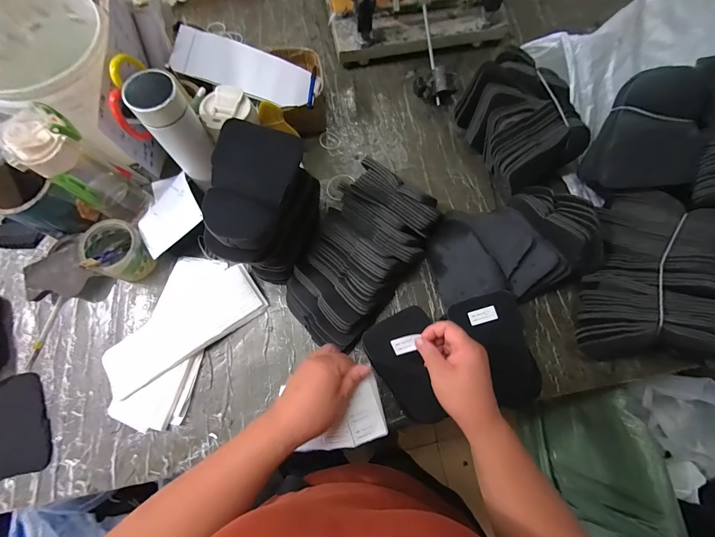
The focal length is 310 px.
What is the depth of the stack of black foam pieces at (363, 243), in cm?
50.6
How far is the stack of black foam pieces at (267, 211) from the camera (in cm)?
45.3
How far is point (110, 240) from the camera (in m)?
0.485
